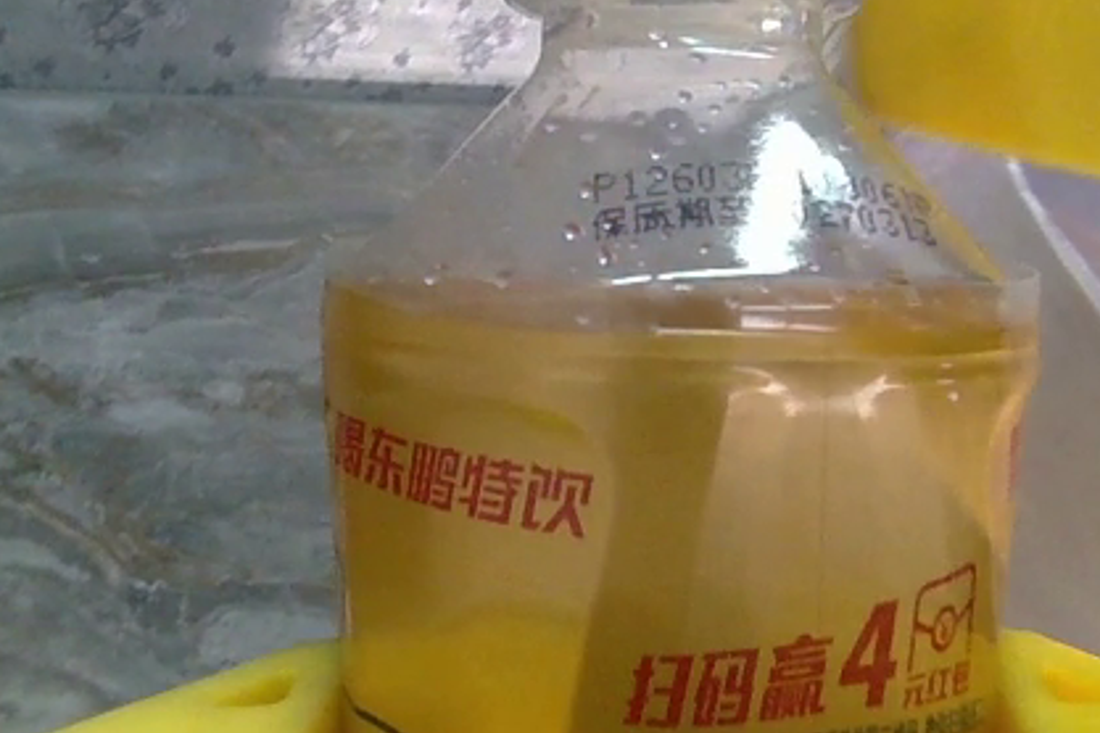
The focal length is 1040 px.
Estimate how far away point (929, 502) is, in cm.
7.0
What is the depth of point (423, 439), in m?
0.069
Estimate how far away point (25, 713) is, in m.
0.327
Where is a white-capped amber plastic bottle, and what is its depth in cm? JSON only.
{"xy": [684, 470], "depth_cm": 6.5}
